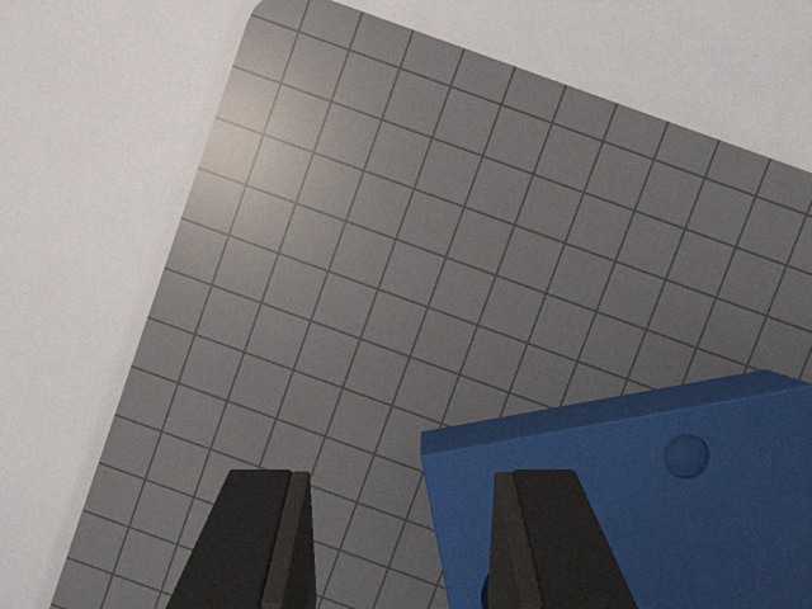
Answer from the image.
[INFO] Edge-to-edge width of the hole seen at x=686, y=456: 1.3 centimeters
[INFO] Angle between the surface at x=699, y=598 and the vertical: 90°
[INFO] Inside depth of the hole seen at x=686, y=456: 0.3 centimeters
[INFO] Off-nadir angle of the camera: 4°
